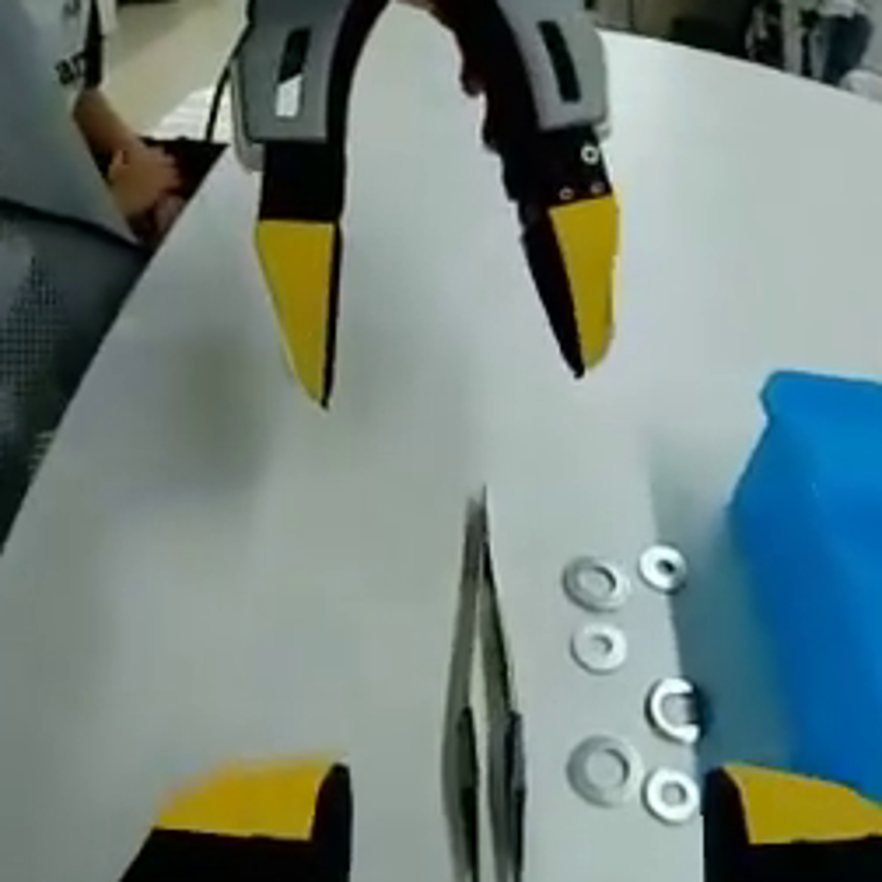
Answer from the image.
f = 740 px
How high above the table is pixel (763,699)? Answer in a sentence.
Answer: It's 0.000 meters up.
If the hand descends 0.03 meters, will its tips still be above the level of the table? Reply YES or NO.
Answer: YES
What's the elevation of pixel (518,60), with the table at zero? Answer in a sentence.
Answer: It's 0.123 meters up.
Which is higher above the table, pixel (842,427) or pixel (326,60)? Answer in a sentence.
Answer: Pixel (326,60) is higher.
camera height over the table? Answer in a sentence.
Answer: It's 0.180 meters up.
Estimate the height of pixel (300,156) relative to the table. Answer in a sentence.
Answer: Its height is 0.100 meters.
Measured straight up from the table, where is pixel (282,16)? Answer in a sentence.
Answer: It's 0.131 meters up.
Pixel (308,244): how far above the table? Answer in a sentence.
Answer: It's 0.082 meters up.
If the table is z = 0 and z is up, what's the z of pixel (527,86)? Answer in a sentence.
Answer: It's 0.117 meters up.
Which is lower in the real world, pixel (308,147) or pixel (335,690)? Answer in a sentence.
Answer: It's pixel (335,690).
